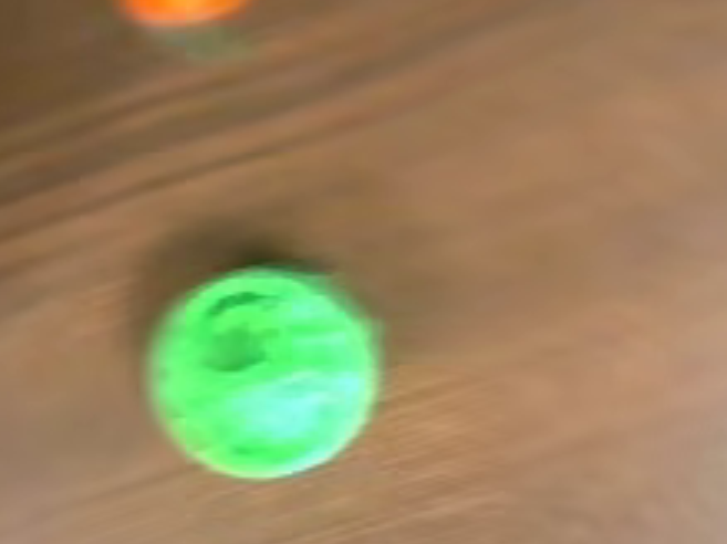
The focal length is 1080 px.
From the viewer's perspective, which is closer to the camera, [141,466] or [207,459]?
[207,459]

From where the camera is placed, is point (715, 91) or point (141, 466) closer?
point (715, 91)

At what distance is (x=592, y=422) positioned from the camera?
0.904 feet

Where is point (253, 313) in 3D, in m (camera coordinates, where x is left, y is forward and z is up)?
(0.026, 0.261, -0.010)

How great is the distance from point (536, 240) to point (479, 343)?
0.030 metres

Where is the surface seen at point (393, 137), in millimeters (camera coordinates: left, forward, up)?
(-8, 276, 34)

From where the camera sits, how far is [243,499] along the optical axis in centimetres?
29.3

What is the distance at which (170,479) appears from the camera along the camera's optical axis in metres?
0.296

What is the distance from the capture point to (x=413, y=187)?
27.6 cm

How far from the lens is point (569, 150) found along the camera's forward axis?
0.269 meters

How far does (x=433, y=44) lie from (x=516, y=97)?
0.025 m

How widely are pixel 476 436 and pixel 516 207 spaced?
0.061m

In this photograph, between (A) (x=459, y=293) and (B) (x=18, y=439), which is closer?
(A) (x=459, y=293)

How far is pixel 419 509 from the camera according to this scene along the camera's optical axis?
0.285 metres

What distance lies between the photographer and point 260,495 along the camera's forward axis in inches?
11.51

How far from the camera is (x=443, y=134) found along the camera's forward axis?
0.274 meters

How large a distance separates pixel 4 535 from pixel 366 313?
124mm

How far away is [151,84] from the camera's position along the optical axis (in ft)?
0.935

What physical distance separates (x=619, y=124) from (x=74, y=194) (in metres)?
0.143

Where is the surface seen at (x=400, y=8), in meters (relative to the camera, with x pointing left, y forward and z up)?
(-0.009, 0.272, 0.066)

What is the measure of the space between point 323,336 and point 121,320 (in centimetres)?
6.6
